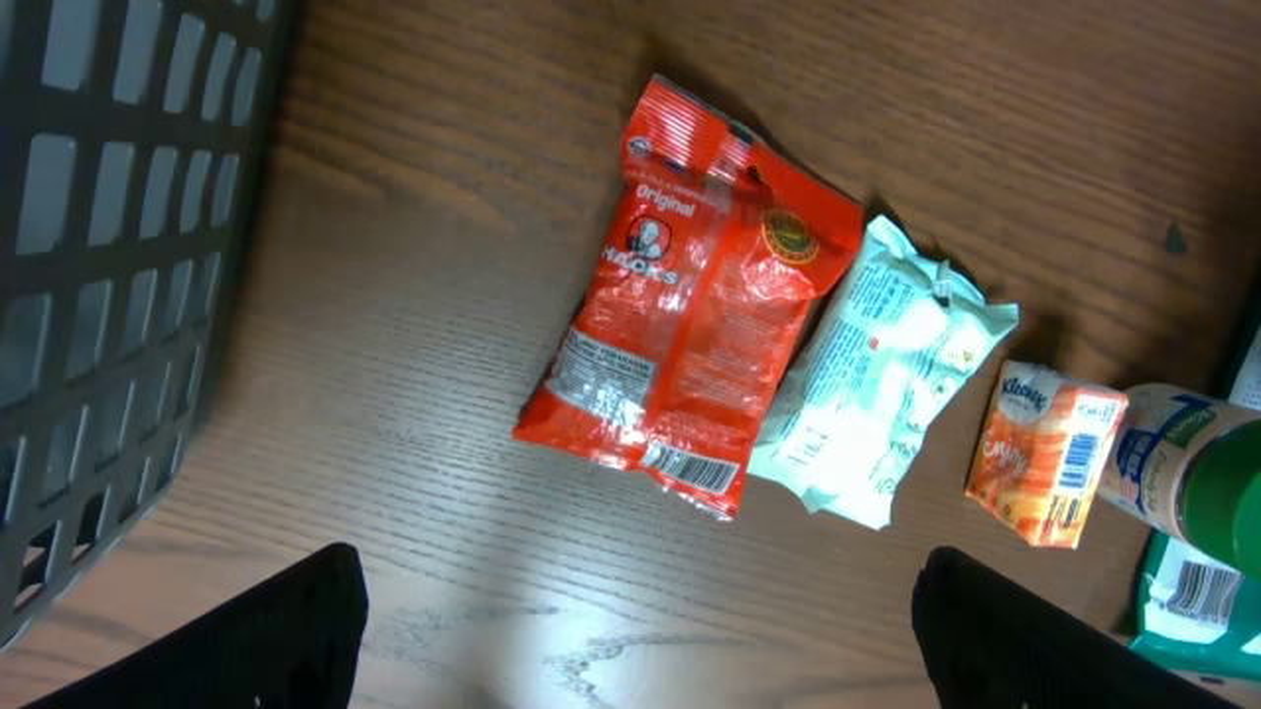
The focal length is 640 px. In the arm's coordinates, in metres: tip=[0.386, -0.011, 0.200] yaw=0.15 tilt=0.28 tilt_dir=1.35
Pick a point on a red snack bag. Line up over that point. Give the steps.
Red snack bag: at (733, 237)
Spot straight below the gripper: (588, 353)
Error right in the image ≈ 0.058 m
Error up in the image ≈ 0.049 m
Image right, in the arm's axes = (cos(yaw), sin(yaw)) = (cos(0.15), sin(0.15)) = (0.989, 0.149)
Image up, in the arm's axes = (-sin(yaw), cos(yaw)) = (-0.149, 0.989)
Move = error right × image right + error up × image up = 0.058 × (0.989, 0.149) + 0.049 × (-0.149, 0.989) = (0.050, 0.057) m
Target = tip + move = (0.386, -0.011) + (0.050, 0.057) = (0.436, 0.046) m
Distance to move = √(0.050² + 0.057²) = 0.076 m
Lined up already (within 0.02 m)? 0.076 ≥ 0.02, so no
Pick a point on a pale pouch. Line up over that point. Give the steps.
Pale pouch: at (909, 335)
Spot straight below the gripper: (588, 353)
Error right in the image ≈ 0.141 m
Error up in the image ≈ 0.006 m
Image right, in the arm's axes = (cos(yaw), sin(yaw)) = (cos(0.15), sin(0.15)) = (0.989, 0.149)
Image up, in the arm's axes = (-sin(yaw), cos(yaw)) = (-0.149, 0.989)
Move = error right × image right + error up × image up = 0.141 × (0.989, 0.149) + 0.006 × (-0.149, 0.989) = (0.139, 0.027) m
Target = tip + move = (0.386, -0.011) + (0.139, 0.027) = (0.525, 0.016) m
Distance to move = √(0.139² + 0.027²) = 0.142 m
Lined up already (within 0.02 m)? 0.142 ≥ 0.02, so no
